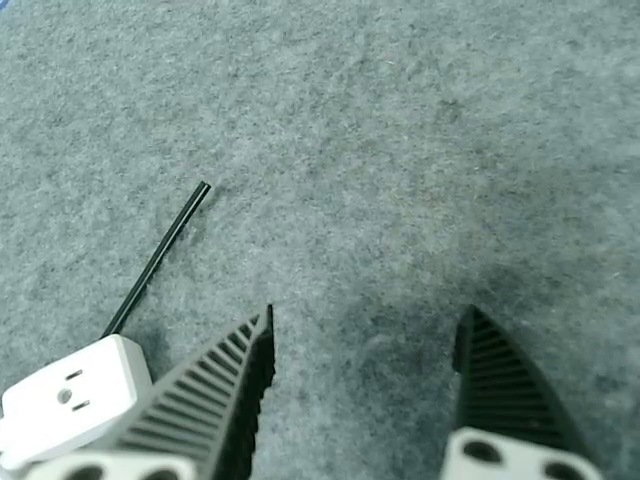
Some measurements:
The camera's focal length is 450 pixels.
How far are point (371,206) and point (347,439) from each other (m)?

about 0.081m

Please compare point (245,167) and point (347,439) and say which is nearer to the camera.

point (347,439)

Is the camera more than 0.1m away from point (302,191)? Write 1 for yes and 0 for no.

1

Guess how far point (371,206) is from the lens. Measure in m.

about 0.168m

